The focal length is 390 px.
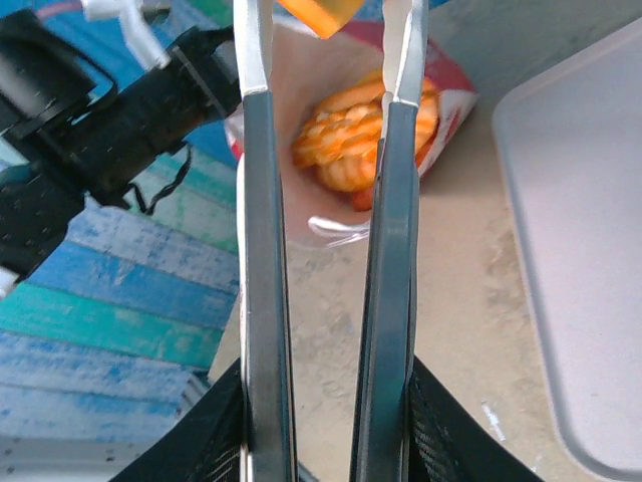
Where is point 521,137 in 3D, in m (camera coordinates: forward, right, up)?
(0.424, 0.217, 0.110)

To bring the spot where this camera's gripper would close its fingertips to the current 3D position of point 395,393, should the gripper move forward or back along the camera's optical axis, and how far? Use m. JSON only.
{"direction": "back", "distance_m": 0.018}

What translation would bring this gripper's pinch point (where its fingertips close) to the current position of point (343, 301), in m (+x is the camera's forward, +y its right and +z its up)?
(0.448, 0.029, -0.054)

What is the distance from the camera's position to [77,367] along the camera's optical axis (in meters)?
0.672

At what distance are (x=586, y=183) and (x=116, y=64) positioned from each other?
71.5cm

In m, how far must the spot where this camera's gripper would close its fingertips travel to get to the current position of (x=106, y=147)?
0.276

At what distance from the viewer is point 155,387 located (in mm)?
759

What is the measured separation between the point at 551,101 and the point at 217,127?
59.0 cm

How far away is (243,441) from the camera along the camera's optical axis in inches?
3.05

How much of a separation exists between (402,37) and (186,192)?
71.6 centimetres

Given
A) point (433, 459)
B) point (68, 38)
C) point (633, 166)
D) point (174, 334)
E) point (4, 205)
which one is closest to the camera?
point (433, 459)

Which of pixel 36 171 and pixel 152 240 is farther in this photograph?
pixel 152 240

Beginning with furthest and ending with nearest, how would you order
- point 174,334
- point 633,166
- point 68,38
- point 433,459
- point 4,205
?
point 174,334
point 68,38
point 633,166
point 4,205
point 433,459

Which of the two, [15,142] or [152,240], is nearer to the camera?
[15,142]

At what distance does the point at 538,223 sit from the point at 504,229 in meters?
0.035

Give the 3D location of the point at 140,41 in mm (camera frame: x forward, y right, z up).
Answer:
(295, -137, 149)

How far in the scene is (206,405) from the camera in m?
0.068

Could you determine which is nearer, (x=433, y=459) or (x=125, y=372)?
(x=433, y=459)

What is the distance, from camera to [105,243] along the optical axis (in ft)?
2.232

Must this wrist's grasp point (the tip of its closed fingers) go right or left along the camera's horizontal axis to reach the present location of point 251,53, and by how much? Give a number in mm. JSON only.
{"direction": "left", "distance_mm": 19}

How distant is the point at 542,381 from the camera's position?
32.9 cm

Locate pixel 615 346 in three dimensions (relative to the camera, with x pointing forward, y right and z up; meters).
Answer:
(0.298, 0.226, -0.083)

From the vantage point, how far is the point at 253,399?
3.03 inches

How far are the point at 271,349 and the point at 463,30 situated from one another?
2.020 feet

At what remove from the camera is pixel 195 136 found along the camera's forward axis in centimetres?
75.8

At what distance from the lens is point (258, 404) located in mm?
77

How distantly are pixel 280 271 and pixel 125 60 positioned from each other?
0.749 metres
